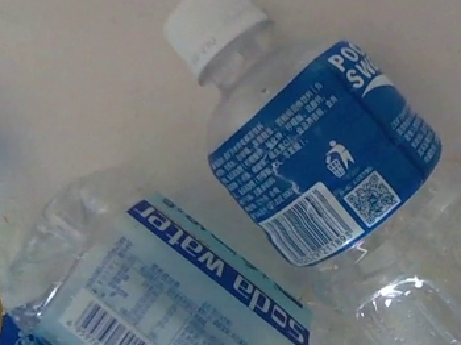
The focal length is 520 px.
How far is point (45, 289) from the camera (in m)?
0.167
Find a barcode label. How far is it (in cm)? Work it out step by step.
Pixel: (312, 227)
Endpoints: (293, 201), (330, 253)
Span in pixels = √((330 - 293)² + (253 - 201)²) = 64 px
Physical span ≈ 1.8 cm
Depth = focal length × physical span / span in pixels = 520 × 1.8 / 64 = 14.6 cm
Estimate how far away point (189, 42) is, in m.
0.165
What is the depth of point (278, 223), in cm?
15.1
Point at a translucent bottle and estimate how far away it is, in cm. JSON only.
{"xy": [187, 336], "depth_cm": 15.8}
